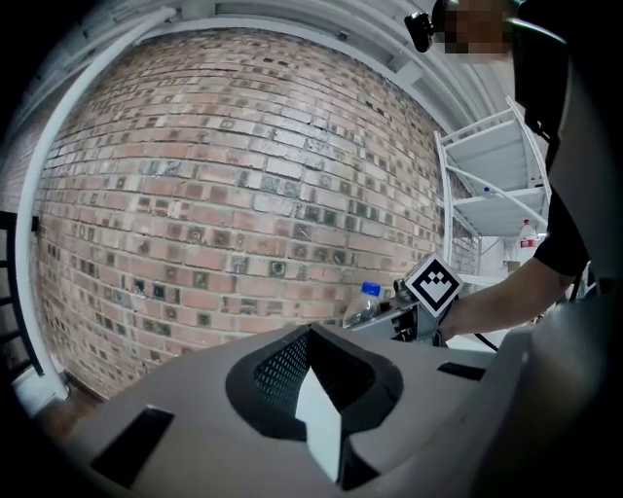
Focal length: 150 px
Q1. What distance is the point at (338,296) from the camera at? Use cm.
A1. Looks like 48.9 centimetres.

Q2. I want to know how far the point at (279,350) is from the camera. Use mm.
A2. 65 millimetres, roughly.

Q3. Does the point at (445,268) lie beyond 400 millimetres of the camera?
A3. no

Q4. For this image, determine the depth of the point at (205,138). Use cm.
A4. It's about 34.3 centimetres away.

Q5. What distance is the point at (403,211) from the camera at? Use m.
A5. Approximately 0.603 metres.

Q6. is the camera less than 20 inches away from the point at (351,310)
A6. yes

